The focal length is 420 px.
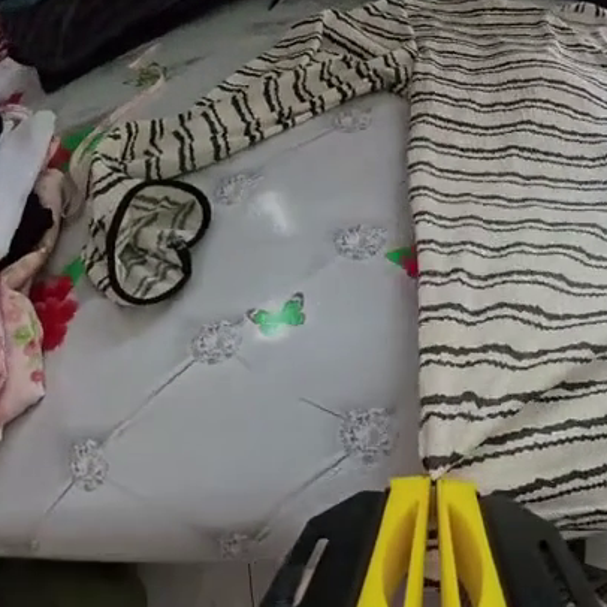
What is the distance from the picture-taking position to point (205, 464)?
0.27 metres

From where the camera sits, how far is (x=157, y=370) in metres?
0.31

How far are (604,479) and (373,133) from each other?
0.35m

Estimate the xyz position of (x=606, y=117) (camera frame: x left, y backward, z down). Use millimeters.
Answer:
(-284, -369, -228)

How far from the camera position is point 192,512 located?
0.25m

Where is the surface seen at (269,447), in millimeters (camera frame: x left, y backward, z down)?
(24, -261, 88)

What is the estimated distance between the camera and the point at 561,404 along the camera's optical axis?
23.4 centimetres

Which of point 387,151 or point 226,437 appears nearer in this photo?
point 226,437

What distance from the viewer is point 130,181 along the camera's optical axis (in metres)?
0.36

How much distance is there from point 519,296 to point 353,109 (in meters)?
0.25

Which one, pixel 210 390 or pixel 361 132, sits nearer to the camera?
pixel 210 390

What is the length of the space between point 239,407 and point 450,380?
0.14m

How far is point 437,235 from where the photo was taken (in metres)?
0.32

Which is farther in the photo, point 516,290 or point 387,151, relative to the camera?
point 387,151

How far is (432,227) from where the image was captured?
0.32 meters

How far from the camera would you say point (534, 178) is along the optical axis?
341mm

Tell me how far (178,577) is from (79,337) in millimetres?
1070

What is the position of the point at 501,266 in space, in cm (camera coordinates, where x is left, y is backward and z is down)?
(-14.2, -29.9, -3.5)

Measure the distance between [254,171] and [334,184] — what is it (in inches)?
2.88

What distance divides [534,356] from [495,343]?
29 millimetres

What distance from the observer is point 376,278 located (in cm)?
31.3
